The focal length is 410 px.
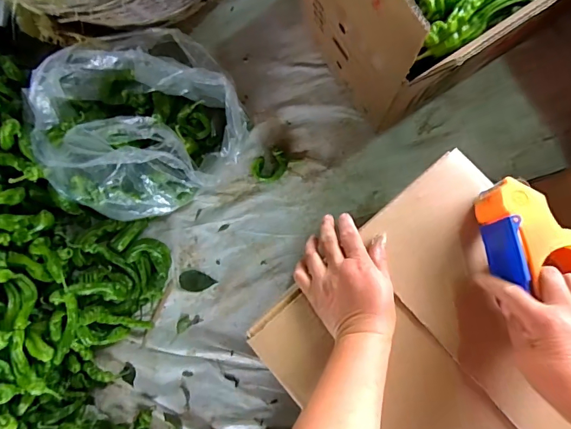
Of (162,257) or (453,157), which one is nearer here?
(453,157)

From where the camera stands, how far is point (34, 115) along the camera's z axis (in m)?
0.938

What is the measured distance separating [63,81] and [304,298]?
2.552ft

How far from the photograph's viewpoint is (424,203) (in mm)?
480

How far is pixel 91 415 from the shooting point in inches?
40.56

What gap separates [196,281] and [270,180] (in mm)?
320

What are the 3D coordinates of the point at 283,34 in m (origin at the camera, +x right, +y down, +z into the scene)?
(-0.006, -0.461, 1.059)

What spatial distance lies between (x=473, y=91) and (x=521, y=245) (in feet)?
2.285

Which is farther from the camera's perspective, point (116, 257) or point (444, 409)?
point (116, 257)

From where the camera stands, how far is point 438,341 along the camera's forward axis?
1.507 feet

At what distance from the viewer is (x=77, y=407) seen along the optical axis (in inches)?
40.47

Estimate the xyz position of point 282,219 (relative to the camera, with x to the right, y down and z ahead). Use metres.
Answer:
(-0.007, 0.014, 1.040)

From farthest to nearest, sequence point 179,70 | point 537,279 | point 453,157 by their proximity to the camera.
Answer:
point 179,70, point 453,157, point 537,279

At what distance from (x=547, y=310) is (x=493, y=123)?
746 millimetres

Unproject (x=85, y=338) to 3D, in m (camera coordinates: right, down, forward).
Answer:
(-0.474, 0.294, 0.977)

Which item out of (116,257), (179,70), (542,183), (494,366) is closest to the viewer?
(494,366)

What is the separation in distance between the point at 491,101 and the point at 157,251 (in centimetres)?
87.7

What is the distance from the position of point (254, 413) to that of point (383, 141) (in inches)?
29.43

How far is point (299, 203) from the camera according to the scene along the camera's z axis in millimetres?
1045

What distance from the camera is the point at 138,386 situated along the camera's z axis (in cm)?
105.0

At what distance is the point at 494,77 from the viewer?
0.962 meters

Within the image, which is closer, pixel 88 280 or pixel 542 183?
pixel 542 183

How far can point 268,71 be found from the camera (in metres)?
1.076
